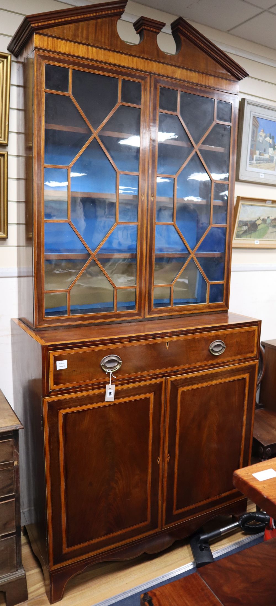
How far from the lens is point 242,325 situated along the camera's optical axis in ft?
7.37

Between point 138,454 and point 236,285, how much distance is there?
5.02 feet

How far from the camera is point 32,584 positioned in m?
2.01

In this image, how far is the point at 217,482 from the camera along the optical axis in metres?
2.31

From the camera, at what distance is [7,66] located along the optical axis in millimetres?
1988

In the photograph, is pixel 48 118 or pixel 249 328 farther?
pixel 249 328

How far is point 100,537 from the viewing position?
1.96 metres

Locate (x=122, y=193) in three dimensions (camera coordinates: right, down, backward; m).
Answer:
(-0.07, -0.54, -2.04)

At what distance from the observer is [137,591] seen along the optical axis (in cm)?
198

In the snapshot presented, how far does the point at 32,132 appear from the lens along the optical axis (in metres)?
1.80

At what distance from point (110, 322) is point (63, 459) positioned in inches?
26.3

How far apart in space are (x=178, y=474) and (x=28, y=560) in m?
0.90

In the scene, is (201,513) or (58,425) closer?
(58,425)

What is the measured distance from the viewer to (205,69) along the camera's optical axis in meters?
2.21

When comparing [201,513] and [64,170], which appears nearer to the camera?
[64,170]

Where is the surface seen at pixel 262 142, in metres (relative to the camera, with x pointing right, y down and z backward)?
(0.88, -1.13, -2.94)

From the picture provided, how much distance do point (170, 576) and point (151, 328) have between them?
1.24 meters

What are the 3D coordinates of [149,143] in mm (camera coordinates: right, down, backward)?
(59, -794, -2072)

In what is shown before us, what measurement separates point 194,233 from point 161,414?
0.99 metres

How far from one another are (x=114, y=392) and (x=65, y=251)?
0.68 metres

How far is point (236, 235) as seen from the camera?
2969 millimetres
